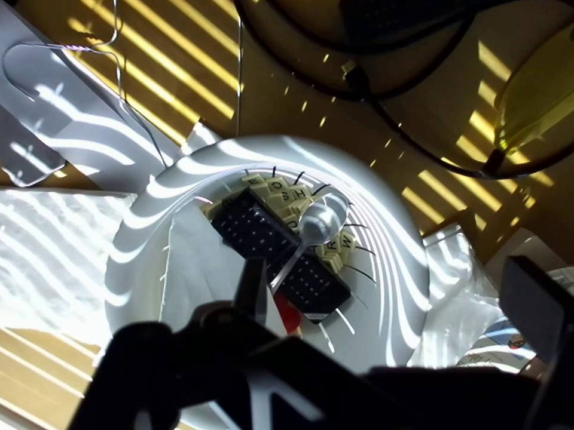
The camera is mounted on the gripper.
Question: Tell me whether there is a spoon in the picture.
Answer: Yes, there is a spoon.

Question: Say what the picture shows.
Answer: A dark gripper reaches over a round white bowl holding a spoon, a dark dotted block and small cream lettered tiles, with cables and white items scattered around.

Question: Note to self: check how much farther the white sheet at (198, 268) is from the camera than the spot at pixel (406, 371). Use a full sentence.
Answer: Taking the spot at pixel (406, 371) as the reference, the white sheet at (198, 268) is farther away by 360 mm.

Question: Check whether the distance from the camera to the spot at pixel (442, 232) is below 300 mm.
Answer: no

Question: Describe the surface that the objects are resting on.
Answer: The objects rest on a cluttered yellowish-brown surface crossed by stripes of light and shadow.

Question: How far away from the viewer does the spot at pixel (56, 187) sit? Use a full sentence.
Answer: Along the camera's viewing axis, the spot at pixel (56, 187) is 495 mm out.

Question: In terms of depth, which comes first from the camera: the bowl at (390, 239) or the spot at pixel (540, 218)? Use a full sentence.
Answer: Comparing how far the bowl at (390, 239) and the spot at pixel (540, 218) are from the camera, the nearer is the bowl at (390, 239).

